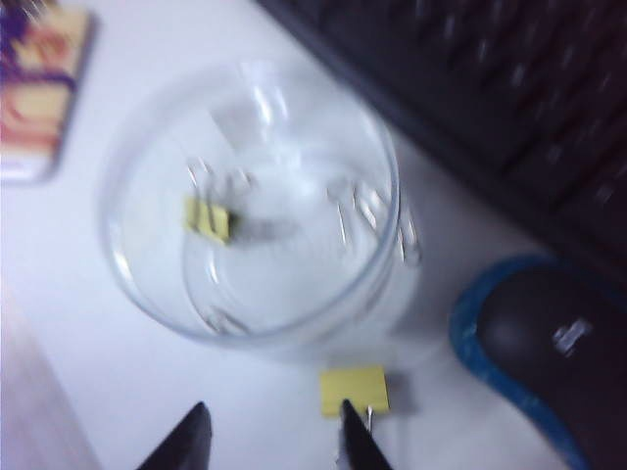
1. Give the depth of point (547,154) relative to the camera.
~177 mm.
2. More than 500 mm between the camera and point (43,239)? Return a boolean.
False
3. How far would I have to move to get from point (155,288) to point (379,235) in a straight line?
~105 mm.
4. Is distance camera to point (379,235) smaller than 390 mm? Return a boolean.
True
